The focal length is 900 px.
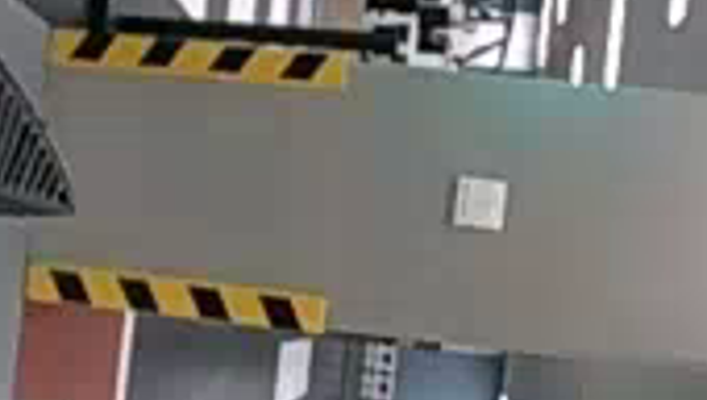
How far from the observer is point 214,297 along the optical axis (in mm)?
2322

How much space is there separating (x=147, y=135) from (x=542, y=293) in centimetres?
109.6

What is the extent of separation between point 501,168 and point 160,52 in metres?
0.936

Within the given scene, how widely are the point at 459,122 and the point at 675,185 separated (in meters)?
0.561

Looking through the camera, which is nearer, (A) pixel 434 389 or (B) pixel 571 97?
(B) pixel 571 97

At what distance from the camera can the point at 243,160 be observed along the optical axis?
92.86 inches

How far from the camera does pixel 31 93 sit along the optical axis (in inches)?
92.20

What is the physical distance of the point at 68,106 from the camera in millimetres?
2418

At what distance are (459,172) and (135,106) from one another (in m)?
0.862

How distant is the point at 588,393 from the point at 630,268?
638.7cm

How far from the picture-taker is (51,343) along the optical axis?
271.1 centimetres

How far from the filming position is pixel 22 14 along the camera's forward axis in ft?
7.502

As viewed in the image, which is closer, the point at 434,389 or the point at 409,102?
the point at 409,102

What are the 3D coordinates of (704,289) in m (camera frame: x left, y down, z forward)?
(-0.870, 0.223, 2.209)

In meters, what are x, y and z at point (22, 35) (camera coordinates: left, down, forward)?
(0.816, -0.400, 2.288)

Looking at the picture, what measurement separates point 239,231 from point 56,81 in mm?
635

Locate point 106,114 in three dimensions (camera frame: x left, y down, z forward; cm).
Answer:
(64.8, -21.8, 240.7)

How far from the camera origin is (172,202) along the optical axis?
2.357m

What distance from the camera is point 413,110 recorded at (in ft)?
7.689

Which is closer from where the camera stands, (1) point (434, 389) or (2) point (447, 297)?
(2) point (447, 297)

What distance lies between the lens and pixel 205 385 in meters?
4.530
